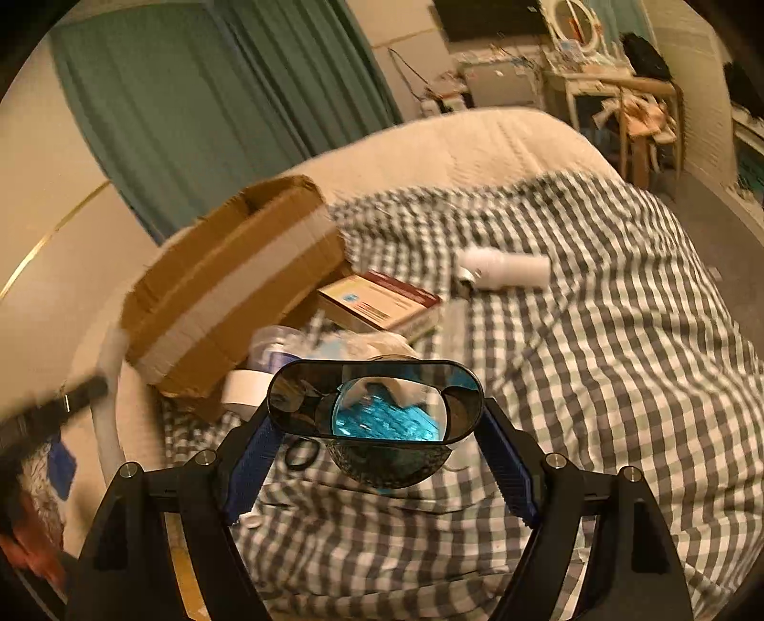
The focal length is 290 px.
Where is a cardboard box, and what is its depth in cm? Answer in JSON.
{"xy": [372, 300], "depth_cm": 27.4}
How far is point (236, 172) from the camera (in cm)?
149.2
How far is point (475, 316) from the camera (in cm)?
27.2
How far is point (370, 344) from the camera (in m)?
0.22
